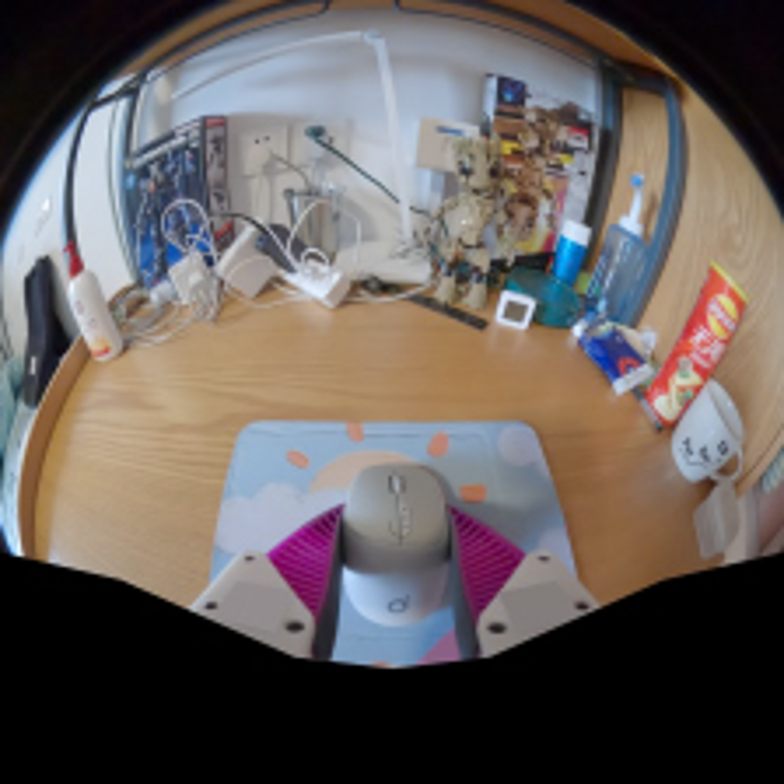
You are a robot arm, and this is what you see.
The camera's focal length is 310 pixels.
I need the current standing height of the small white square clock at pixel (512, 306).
43 mm
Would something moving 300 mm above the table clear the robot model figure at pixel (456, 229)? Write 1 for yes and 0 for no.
1
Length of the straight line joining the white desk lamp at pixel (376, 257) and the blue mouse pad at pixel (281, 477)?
348 mm
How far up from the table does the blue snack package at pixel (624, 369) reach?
32 mm
